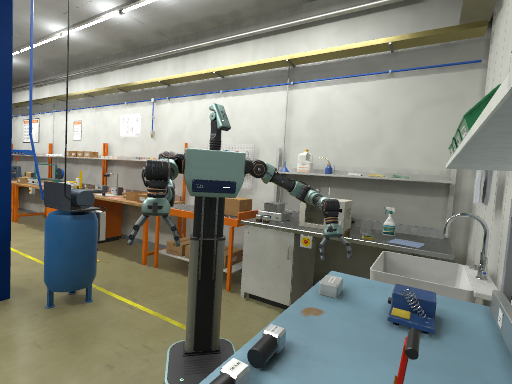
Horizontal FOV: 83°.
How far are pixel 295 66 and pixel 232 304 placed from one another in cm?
286.0

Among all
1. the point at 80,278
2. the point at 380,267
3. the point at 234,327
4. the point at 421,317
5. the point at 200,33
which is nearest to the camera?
the point at 421,317

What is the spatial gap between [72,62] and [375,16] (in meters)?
5.96

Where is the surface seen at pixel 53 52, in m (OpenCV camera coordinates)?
(-3.890, -2.680, 5.550)

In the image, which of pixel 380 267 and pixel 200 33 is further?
pixel 200 33

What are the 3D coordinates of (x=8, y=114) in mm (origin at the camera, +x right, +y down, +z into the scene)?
(-2305, -722, 2690)

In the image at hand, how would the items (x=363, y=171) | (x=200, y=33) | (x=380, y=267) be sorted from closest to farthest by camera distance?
(x=380, y=267) → (x=363, y=171) → (x=200, y=33)

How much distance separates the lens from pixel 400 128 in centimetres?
297.0

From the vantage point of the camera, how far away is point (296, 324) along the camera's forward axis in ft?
3.25

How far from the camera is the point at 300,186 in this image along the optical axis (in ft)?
5.39

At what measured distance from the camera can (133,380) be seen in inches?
72.78

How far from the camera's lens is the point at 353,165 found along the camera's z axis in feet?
10.57

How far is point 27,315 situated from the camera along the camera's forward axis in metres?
2.54

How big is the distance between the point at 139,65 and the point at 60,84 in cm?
277.1

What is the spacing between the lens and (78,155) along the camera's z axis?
5723 millimetres

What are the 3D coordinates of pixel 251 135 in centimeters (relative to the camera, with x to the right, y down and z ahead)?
(-6.1, -76.5, 391.0)

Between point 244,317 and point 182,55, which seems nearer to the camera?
point 244,317

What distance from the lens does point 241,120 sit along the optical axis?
3989 millimetres

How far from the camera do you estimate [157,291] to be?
3.20 m

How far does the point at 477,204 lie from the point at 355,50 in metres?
1.88

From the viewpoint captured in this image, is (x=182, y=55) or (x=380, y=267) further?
(x=182, y=55)

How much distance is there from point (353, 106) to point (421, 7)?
109.1cm

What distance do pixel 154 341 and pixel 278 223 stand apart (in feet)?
5.07
